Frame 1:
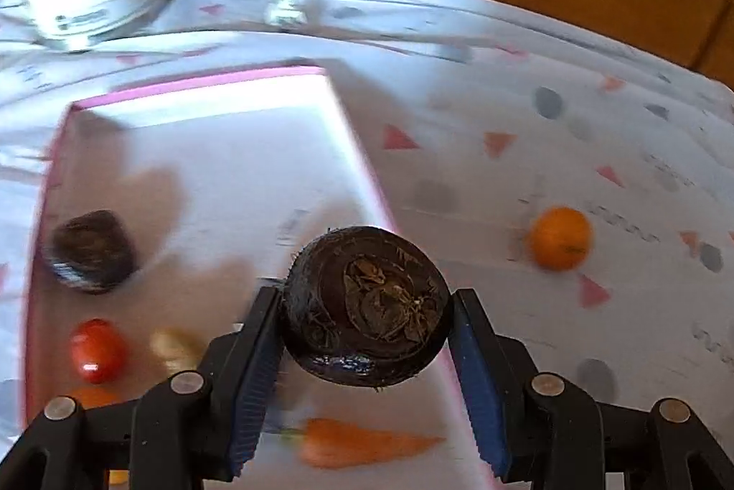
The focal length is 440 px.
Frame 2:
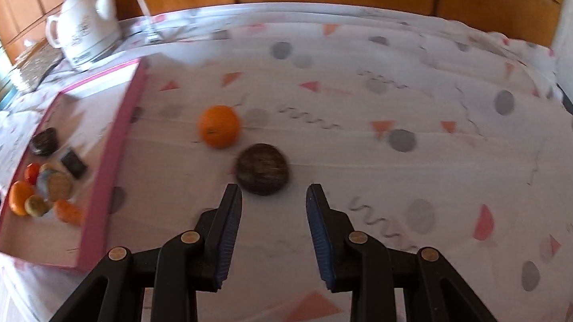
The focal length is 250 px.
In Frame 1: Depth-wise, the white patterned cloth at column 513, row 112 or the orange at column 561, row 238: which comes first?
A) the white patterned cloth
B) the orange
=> B) the orange
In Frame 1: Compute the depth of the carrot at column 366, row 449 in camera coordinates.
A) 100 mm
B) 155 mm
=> B) 155 mm
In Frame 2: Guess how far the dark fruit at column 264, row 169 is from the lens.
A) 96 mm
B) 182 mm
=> B) 182 mm
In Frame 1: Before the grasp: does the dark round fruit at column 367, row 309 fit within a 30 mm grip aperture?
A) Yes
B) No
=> B) No
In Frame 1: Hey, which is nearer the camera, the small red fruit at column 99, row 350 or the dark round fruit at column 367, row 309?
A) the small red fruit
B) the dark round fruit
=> B) the dark round fruit
